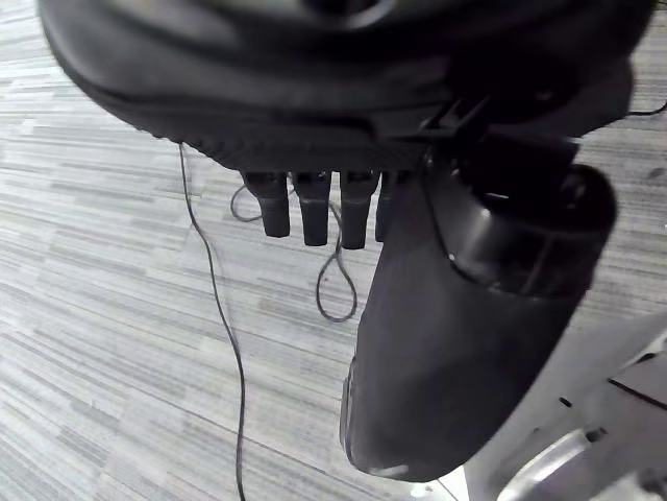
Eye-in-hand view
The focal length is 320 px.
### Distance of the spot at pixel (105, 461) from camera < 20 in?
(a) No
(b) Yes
(a)

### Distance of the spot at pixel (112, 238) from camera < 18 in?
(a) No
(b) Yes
(a)

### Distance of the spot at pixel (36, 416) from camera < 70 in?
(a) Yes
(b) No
(a)

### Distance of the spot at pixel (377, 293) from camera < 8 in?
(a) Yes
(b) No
(a)

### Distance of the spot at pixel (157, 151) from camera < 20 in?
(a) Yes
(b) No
(b)

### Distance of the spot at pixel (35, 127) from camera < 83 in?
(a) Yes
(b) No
(a)

